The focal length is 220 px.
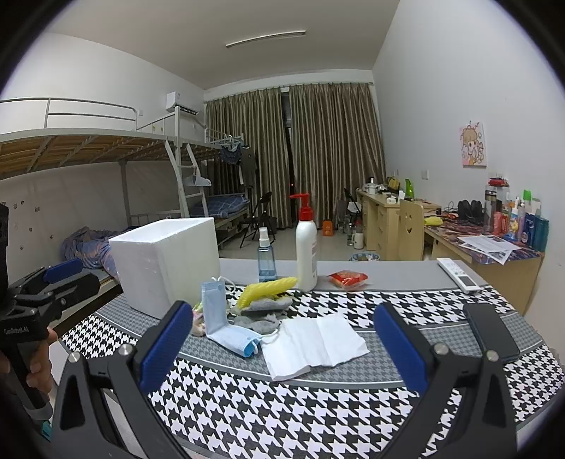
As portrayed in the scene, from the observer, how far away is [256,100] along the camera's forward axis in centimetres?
350.5

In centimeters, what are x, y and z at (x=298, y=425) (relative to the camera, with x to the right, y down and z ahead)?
(1.6, 19.6, 16.6)

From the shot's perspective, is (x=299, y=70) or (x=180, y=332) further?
(x=299, y=70)

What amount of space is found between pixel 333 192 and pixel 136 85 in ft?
12.333

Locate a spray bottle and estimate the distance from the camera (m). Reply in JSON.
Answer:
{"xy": [266, 256], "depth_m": 0.481}

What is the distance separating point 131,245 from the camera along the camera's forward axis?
0.314m

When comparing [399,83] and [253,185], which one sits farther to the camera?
[253,185]

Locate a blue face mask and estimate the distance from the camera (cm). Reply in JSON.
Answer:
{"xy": [226, 327], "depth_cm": 33.3}

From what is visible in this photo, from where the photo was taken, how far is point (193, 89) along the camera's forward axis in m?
3.294

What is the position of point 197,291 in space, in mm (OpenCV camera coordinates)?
(-171, 102, 402)

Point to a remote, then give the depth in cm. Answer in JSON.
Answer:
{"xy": [458, 275], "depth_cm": 38.9}

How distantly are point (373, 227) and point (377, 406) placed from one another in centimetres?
267.6

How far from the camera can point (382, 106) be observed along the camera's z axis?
2.927 metres

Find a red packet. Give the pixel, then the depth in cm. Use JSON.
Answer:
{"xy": [348, 279], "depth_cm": 43.9}

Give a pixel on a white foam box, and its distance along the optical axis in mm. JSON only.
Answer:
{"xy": [166, 261], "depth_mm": 318}

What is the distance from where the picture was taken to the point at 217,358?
27.2 centimetres

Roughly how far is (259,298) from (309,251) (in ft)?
0.447

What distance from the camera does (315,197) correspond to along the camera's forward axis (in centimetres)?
380.0

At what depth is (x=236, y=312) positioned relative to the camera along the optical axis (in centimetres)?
38.0

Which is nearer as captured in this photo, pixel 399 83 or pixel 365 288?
pixel 365 288

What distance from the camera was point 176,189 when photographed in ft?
10.601

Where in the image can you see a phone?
(491, 330)

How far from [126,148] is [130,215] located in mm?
969
